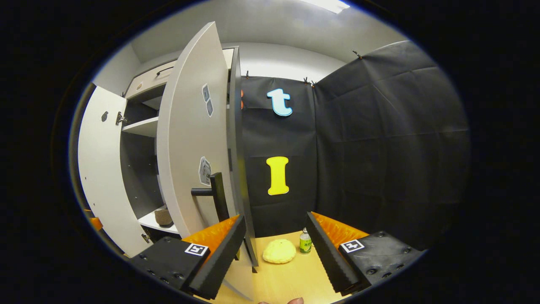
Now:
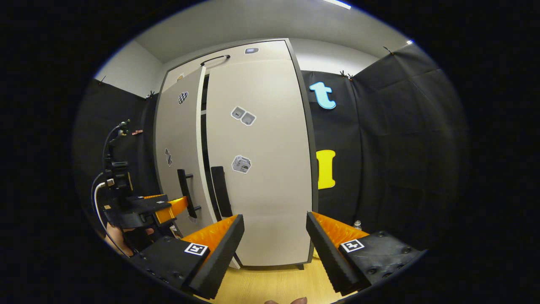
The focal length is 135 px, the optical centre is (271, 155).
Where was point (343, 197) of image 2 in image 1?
[299, 203]
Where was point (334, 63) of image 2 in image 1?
[300, 69]
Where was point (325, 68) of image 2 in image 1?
[288, 74]
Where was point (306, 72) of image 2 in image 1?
[267, 79]
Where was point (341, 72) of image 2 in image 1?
[305, 79]
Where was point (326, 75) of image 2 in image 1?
[287, 82]
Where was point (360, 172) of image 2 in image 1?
[316, 178]
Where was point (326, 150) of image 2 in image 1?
[279, 156]
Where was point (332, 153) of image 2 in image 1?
[285, 159]
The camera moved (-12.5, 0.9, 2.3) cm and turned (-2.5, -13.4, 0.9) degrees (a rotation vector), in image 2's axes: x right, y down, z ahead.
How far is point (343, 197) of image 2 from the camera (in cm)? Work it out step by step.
Match in image 1: (299, 203)
Lens distortion: too large to triangulate
Depth ≈ 99.5 cm
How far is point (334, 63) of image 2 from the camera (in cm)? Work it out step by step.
Match in image 1: (300, 69)
Lens distortion: too large to triangulate
Depth ≈ 101.3 cm
